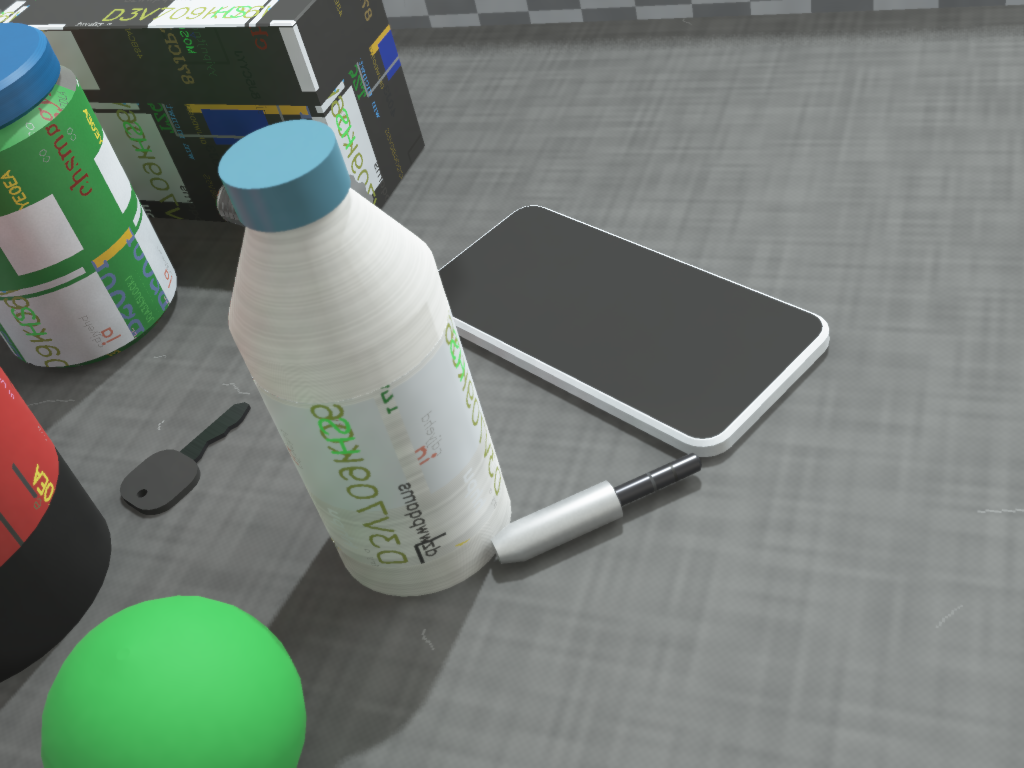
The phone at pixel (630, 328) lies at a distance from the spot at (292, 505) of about 0.135 metres.
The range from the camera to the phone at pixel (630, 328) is 0.421 metres.
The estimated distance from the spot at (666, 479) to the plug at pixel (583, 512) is 0.029 metres.
